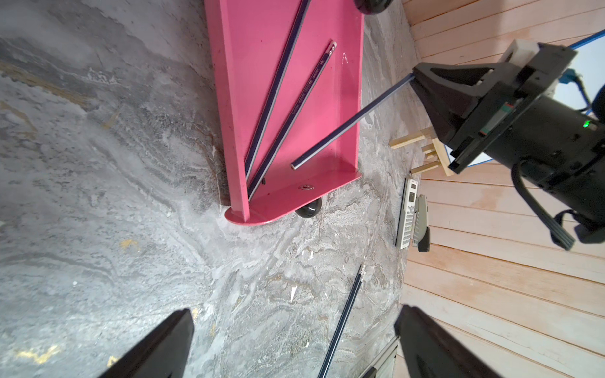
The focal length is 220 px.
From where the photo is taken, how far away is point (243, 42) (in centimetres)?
16.8

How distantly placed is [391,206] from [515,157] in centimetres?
33.0

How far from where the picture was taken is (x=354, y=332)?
0.421m

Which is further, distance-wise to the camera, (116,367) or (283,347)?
(283,347)

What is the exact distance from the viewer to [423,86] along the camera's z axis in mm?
225

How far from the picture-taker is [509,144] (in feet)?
0.603

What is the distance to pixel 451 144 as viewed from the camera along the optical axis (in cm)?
21.2

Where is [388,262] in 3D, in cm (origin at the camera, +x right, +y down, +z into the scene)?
(20.7, 16.7, 54.1)

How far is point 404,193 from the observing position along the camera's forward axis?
0.559m

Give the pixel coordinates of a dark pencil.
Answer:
(352,120)

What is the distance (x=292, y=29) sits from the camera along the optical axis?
19.9 centimetres

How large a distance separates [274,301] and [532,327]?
0.692 m

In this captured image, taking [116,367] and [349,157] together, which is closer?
[116,367]

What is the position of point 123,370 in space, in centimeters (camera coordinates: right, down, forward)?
(-4.9, 4.7, 5.8)

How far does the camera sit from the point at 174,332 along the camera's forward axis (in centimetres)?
7.5

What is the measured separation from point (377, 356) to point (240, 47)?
2.209 ft

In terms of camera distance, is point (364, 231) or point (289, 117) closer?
point (289, 117)

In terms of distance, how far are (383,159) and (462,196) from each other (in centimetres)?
39.0
